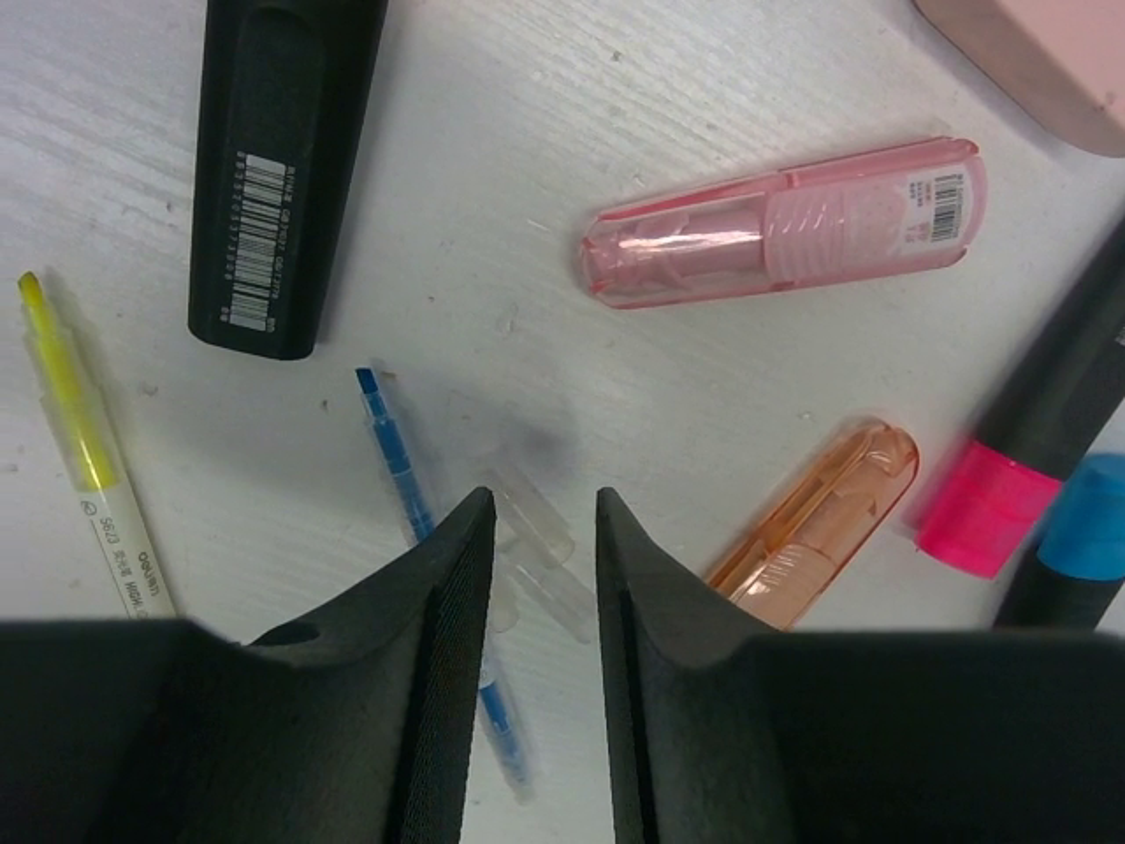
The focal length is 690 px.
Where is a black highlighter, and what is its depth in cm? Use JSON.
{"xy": [282, 159], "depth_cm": 11.8}
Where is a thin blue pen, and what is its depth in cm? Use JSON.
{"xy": [401, 466], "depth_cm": 15.7}
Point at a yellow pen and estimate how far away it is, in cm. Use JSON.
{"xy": [79, 440], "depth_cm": 14.1}
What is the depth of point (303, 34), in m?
0.110
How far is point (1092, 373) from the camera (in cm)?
16.3
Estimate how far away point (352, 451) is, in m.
0.158
